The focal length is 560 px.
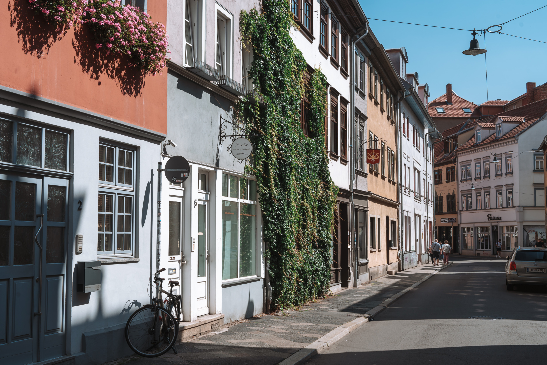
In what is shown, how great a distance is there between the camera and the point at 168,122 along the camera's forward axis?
930 centimetres

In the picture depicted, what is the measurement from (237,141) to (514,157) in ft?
167

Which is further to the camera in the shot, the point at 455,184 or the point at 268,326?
the point at 455,184

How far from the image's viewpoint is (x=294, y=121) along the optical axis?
14547mm

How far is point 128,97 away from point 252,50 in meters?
5.07

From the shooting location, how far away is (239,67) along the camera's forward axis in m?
12.1

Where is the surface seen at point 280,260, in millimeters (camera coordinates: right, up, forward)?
(165, -1857, 13469)

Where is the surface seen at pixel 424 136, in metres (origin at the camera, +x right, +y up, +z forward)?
(13.16, 3.96, 49.00)

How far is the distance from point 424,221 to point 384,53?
2287cm

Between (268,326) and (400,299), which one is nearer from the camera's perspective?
(268,326)

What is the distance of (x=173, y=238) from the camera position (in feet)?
31.7

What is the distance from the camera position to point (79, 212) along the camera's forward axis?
720 cm

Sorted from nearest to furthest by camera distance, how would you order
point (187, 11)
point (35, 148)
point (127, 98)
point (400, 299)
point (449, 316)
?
point (35, 148) → point (127, 98) → point (187, 11) → point (449, 316) → point (400, 299)

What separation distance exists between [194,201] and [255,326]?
2860 mm

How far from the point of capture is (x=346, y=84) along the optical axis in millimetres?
21719

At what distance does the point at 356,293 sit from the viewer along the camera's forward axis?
18812 millimetres

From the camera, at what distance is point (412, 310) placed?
1455 centimetres

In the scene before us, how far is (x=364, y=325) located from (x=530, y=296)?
29.7 feet

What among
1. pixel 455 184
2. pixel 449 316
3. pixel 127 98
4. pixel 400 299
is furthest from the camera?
pixel 455 184

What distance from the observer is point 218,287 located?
1077cm

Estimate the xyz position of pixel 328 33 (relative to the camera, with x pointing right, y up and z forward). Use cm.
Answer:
(191, 514, 1948)

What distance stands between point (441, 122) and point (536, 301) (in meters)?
62.4
